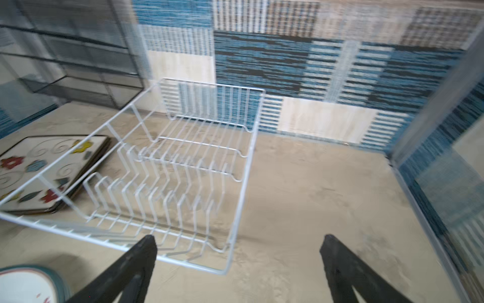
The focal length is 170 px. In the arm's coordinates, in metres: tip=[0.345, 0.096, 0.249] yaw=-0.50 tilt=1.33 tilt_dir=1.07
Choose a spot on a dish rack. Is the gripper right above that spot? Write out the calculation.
Dish rack: pixel (167, 186)
Where the gripper would land: below the picture
Offset right in the picture ≈ -0.170 m
Offset up in the picture ≈ 0.217 m
Picture right, in the arm's axes = (cos(yaw), sin(yaw)) = (cos(-0.50), sin(-0.50)) = (0.878, -0.479)
Picture up, in the arm's axes = (-sin(yaw), cos(yaw)) = (0.479, 0.878)
Move = offset right × picture right + offset up × picture up = -0.170 × (0.878, -0.479) + 0.217 × (0.479, 0.878) = (-0.045, 0.272) m
New position = tip + move = (0.345, 0.096) + (-0.045, 0.272) = (0.300, 0.368) m
Distance to move = √((-0.045)² + 0.272²) = 0.276 m
Lined up (within 0.02 m)? 0.276 ≥ 0.02, so no
